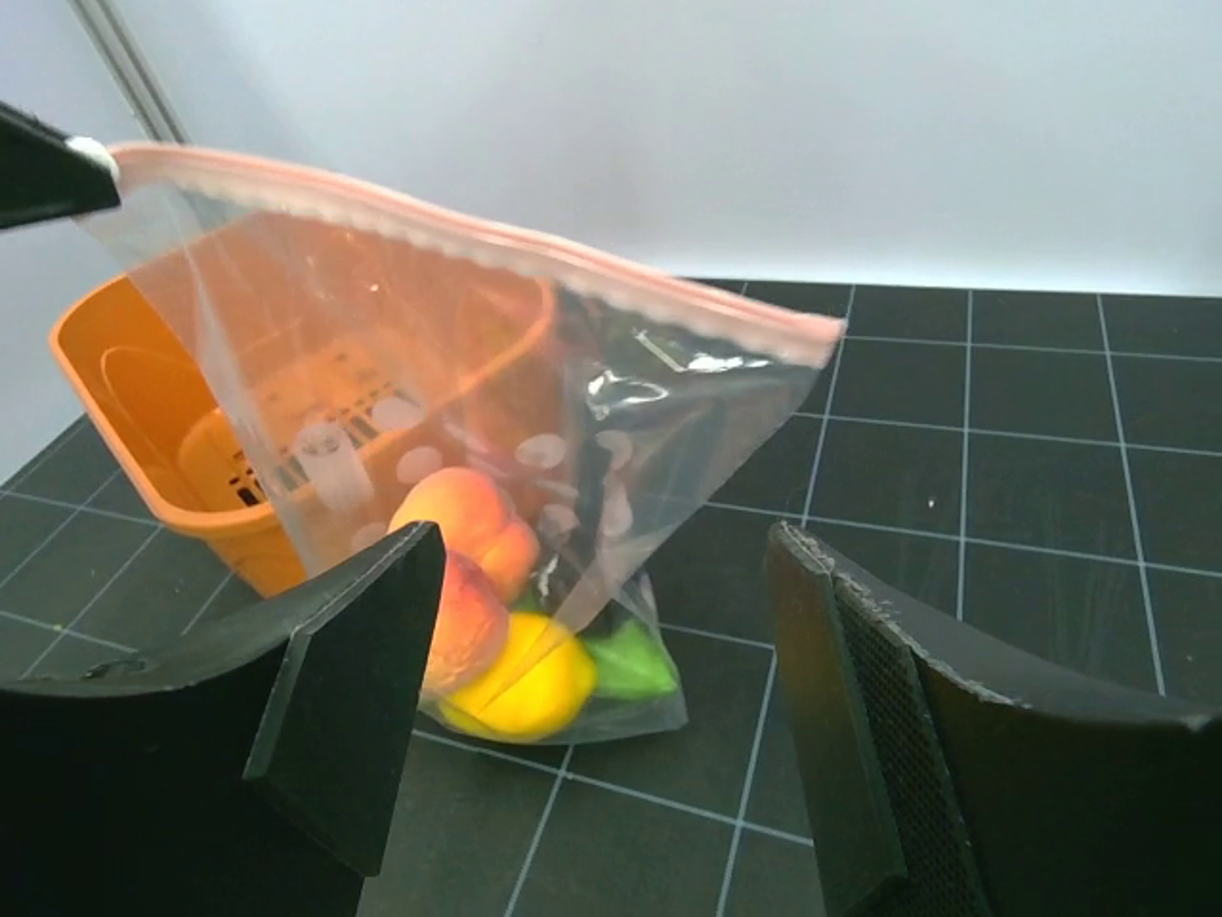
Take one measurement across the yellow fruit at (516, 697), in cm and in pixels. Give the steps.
Actual size ≈ 6.7 cm
Edge pixels: (484, 738), (569, 632)
Apparent size = √((569 - 484)² + (738 - 632)²) = 136 px
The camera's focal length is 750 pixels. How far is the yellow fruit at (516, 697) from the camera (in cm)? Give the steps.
Distance = focal length · actual size / apparent size = 750 · 6.7 / 136 = 36.9 cm
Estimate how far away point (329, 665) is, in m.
0.09
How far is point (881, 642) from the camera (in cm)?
9.1
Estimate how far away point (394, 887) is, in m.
0.40
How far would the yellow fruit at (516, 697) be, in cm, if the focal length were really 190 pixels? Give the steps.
Distance = focal length · actual size / apparent size = 190 · 6.7 / 136 = 9.4 cm
